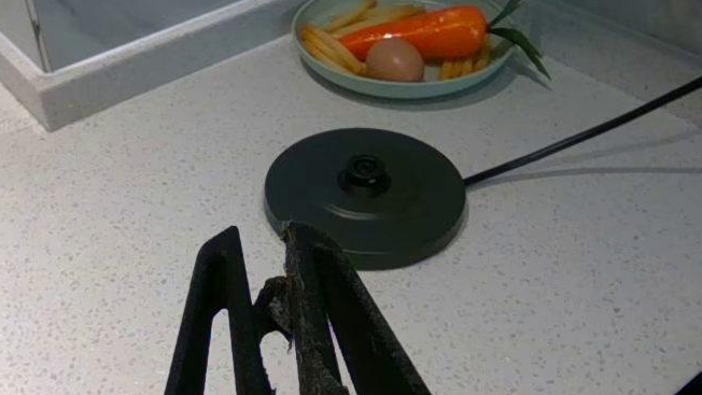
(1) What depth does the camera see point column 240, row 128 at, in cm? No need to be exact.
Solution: ~57 centimetres
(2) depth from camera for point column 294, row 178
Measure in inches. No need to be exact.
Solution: ~20 inches
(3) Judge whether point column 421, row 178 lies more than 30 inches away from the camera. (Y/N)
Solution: N
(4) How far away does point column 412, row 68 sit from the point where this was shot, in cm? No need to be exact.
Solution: ~59 centimetres
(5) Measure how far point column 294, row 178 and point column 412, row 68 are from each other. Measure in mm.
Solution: ~155 millimetres
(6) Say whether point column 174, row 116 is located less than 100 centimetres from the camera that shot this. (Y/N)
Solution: Y
